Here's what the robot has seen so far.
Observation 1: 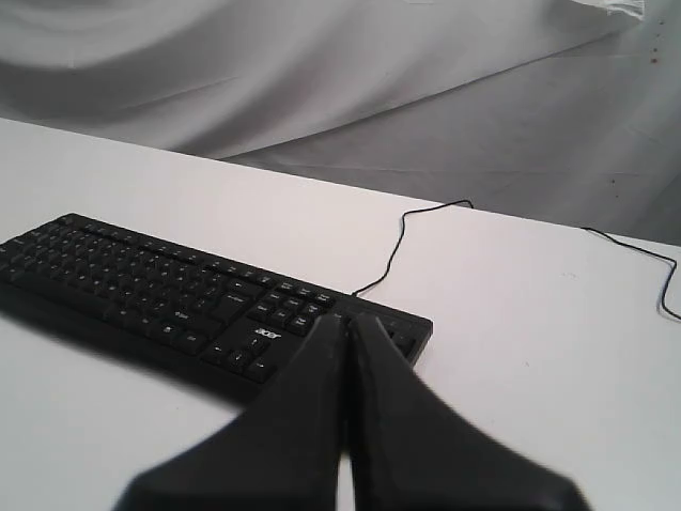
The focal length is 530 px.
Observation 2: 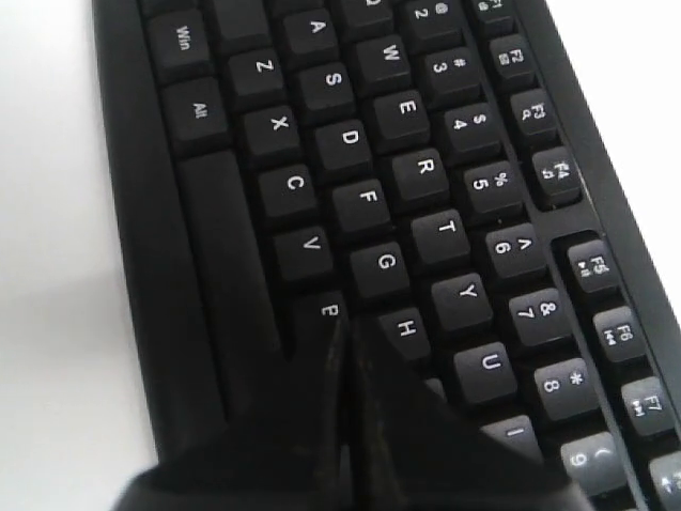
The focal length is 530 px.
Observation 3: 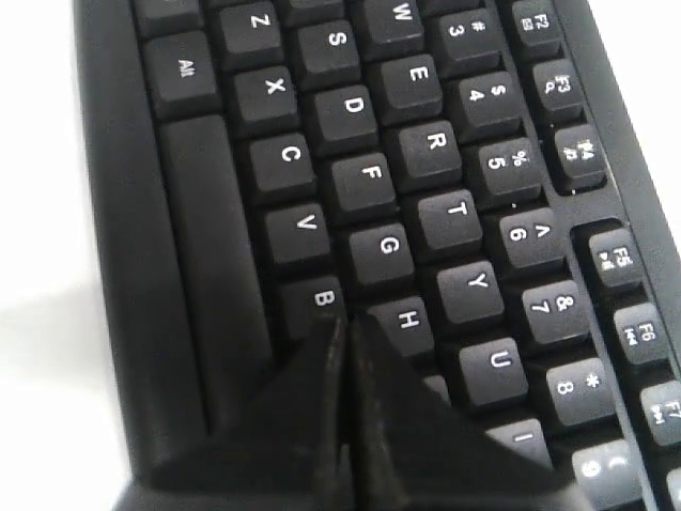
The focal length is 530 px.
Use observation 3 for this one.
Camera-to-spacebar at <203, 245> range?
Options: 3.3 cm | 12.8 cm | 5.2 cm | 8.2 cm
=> 12.8 cm
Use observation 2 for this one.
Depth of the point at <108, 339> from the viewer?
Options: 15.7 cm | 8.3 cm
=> 15.7 cm
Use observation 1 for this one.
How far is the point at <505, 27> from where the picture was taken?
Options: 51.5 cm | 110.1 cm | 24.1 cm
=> 110.1 cm
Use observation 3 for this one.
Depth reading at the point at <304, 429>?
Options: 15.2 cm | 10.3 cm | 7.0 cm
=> 7.0 cm
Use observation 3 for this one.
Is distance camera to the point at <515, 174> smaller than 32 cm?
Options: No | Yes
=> Yes
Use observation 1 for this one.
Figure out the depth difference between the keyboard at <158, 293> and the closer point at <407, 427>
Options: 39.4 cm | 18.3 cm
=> 39.4 cm
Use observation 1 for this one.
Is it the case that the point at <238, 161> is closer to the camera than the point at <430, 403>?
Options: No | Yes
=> No
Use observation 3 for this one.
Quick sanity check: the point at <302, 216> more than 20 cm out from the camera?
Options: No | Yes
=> No
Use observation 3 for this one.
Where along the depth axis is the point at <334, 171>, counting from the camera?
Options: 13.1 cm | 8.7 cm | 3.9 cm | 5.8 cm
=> 13.1 cm
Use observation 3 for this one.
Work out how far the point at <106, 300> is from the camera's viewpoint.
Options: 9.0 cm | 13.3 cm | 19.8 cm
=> 13.3 cm
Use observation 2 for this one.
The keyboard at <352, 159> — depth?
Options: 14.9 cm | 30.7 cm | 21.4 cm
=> 14.9 cm
